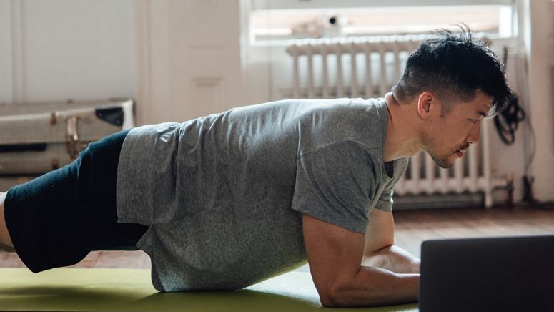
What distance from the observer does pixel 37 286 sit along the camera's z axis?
210cm

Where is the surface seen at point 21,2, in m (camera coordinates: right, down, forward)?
(-1.11, -0.67, 3.58)

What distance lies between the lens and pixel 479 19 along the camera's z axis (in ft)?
13.1

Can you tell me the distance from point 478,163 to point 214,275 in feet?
6.98

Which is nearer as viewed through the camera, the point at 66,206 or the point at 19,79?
the point at 66,206

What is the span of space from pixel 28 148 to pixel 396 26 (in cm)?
180

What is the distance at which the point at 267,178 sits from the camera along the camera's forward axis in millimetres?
1770

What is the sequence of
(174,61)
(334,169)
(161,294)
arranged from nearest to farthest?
(334,169) < (161,294) < (174,61)

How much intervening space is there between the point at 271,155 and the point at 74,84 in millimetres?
2086

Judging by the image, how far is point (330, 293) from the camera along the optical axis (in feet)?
5.76

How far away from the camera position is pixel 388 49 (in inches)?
142

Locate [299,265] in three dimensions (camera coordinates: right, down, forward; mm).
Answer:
(49, 247, 1908)

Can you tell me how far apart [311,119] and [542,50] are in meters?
2.28

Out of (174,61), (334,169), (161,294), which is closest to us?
(334,169)

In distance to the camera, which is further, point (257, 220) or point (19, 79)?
point (19, 79)

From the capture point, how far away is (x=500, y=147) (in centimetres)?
378

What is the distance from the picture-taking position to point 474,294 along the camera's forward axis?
1474 millimetres

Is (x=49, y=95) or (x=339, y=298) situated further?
(x=49, y=95)

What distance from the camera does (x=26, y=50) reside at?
142 inches

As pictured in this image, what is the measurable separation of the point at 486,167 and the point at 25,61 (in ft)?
6.69

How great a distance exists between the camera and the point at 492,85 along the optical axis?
168 centimetres

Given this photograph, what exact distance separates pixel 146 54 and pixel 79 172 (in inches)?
71.9

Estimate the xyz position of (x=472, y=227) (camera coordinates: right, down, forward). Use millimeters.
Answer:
(715, 260, 3161)
